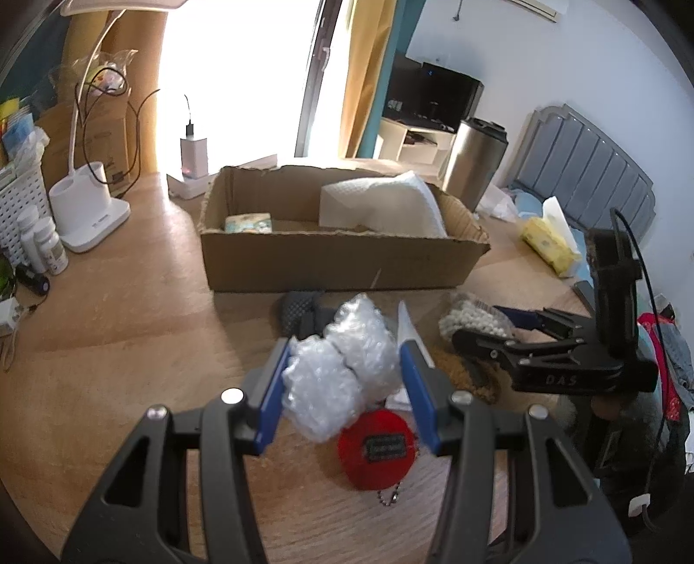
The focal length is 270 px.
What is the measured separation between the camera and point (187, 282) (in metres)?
0.213

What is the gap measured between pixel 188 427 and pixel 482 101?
7.426ft

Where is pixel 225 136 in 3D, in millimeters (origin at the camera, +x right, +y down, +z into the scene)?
(-550, -663, 1009)

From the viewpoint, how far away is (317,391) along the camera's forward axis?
0.313 ft

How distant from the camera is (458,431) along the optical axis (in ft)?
0.213

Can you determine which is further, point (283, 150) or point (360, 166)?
point (283, 150)

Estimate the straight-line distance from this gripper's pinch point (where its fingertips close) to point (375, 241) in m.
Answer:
0.094

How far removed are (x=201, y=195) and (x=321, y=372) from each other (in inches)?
13.00

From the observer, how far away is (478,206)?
1.431 feet

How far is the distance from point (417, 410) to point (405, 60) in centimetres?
185.1

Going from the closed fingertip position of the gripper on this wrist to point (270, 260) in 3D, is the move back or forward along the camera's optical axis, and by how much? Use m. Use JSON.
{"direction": "forward", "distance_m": 0.061}

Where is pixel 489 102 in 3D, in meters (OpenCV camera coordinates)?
(1.087, -1.344, 1.455)

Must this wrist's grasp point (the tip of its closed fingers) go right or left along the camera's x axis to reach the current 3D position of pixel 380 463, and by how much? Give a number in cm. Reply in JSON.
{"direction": "right", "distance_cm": 2.0}

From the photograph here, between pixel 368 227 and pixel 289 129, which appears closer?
pixel 368 227

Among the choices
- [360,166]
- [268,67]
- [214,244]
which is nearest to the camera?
[214,244]

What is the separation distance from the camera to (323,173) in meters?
0.277

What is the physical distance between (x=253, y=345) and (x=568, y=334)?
0.859 ft

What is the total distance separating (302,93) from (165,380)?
1.264m

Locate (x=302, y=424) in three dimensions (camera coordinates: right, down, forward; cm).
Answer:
(-1.6, 5.4, 8.9)

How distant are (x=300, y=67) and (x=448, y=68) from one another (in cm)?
124.0

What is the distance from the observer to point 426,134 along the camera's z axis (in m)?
1.442

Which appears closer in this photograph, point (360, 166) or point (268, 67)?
point (360, 166)

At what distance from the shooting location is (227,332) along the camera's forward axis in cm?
18.9

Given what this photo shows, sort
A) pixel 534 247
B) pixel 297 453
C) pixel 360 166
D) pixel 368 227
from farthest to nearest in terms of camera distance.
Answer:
1. pixel 360 166
2. pixel 534 247
3. pixel 368 227
4. pixel 297 453

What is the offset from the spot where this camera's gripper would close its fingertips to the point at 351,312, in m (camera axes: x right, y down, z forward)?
(0.004, -0.019, 0.002)

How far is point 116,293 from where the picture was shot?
180mm

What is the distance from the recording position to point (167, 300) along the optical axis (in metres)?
0.194
